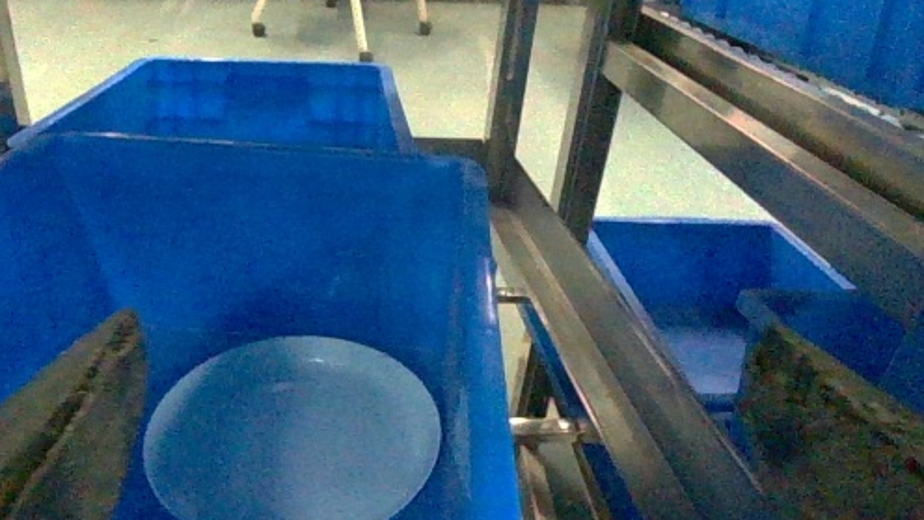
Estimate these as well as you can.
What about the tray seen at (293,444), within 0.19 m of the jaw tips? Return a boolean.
False

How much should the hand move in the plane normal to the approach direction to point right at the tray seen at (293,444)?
Left: 0.068 m, then down: 0.328 m

